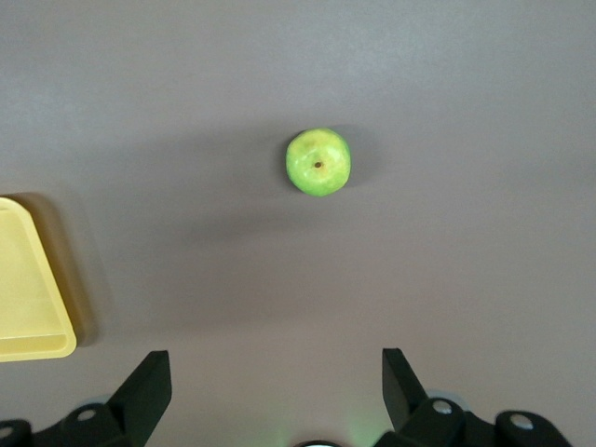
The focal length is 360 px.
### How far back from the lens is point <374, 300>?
About 21.5 inches

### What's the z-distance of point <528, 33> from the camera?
About 16.4 inches

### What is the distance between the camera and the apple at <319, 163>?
About 16.2 inches

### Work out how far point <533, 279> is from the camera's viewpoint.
About 20.8 inches

